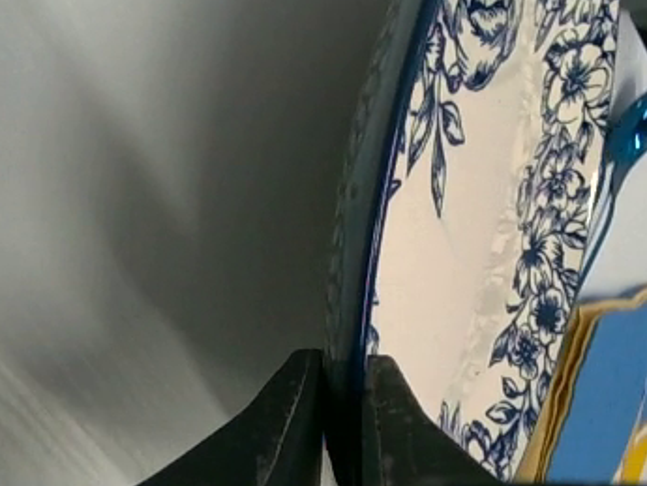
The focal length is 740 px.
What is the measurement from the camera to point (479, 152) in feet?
0.72

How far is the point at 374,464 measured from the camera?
0.286ft

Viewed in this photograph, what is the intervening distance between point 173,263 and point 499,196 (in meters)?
0.12

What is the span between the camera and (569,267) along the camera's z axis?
11.48 inches

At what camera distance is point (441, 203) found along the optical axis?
202 millimetres

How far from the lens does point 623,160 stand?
1.286 ft

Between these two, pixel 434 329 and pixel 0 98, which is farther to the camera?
pixel 434 329

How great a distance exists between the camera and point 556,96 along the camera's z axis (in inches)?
10.33

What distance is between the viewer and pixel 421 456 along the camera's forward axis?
8.7 cm

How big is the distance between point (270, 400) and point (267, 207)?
0.270 ft

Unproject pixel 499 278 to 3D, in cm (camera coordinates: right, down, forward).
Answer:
(6.4, 1.3, 26.2)

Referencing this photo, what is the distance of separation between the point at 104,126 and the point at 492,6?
4.33 inches

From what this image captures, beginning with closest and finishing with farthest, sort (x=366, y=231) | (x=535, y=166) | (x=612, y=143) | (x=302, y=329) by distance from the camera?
(x=366, y=231), (x=302, y=329), (x=535, y=166), (x=612, y=143)

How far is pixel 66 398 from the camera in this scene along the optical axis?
15.2cm

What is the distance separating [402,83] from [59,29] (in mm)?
61

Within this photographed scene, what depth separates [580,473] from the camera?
50.6cm

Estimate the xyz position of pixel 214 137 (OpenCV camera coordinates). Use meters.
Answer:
(-0.024, -0.023, 0.168)

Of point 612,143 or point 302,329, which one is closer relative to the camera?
point 302,329

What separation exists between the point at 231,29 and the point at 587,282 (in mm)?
319

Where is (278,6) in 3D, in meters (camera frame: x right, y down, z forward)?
(-0.010, -0.055, 0.174)

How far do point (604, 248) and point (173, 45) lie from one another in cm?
34.2

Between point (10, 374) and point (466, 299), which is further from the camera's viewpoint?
point (466, 299)

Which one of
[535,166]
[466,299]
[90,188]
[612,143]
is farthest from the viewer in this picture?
[612,143]
